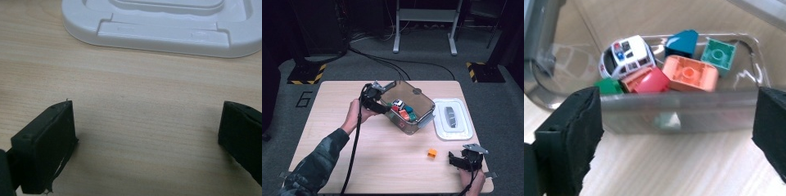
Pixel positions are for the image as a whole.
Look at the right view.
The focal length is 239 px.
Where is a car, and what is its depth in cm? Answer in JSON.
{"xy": [627, 57], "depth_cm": 25.2}
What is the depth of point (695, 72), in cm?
26.3
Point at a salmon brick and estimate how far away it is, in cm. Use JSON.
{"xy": [690, 73], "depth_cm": 26.2}
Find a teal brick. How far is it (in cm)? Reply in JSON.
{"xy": [719, 54], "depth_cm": 27.0}
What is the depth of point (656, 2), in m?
0.339
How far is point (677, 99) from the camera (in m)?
0.136
